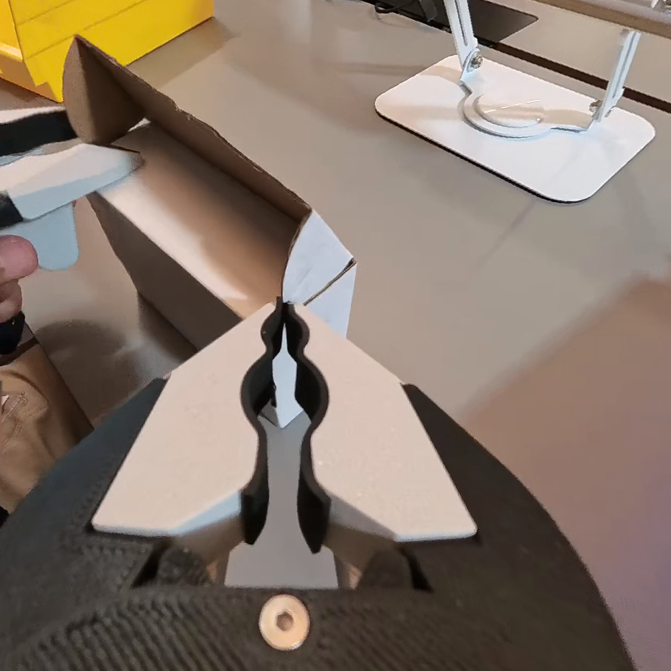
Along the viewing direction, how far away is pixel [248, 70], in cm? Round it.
47 cm
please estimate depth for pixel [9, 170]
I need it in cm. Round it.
16 cm
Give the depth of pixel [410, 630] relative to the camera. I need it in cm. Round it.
5 cm
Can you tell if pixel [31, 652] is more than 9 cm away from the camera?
no
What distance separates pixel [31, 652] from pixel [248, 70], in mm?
554 mm
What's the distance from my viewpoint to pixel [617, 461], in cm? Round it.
25 cm
